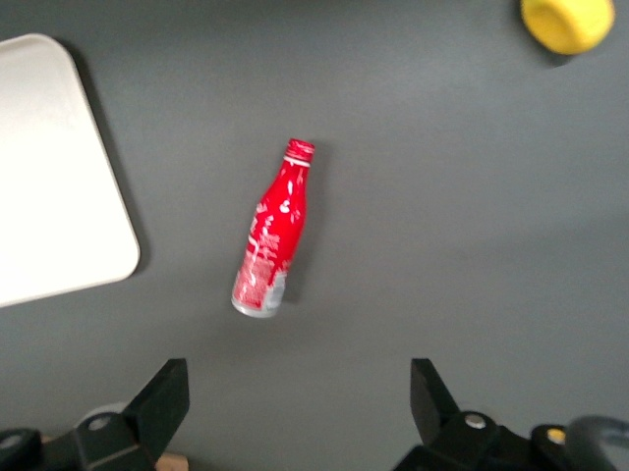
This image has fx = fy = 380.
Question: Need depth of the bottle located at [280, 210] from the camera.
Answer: 379 millimetres

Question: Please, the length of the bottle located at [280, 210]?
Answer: 188 millimetres

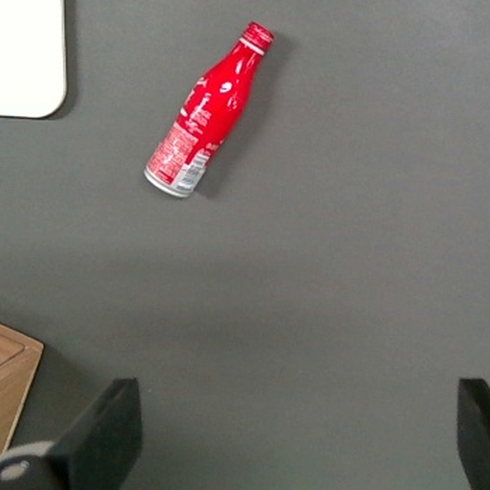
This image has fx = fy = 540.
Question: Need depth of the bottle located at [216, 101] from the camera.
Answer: 521 millimetres

